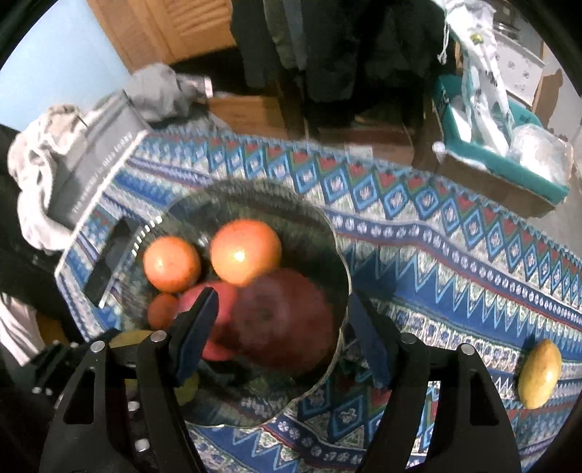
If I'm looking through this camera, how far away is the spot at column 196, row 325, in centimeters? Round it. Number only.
8

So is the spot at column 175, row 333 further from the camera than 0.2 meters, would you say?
No

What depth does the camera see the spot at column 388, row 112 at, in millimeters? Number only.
599

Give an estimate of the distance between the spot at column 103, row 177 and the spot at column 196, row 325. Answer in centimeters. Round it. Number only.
51

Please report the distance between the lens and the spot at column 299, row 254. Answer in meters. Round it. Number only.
0.23

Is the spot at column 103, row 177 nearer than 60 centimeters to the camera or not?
Yes

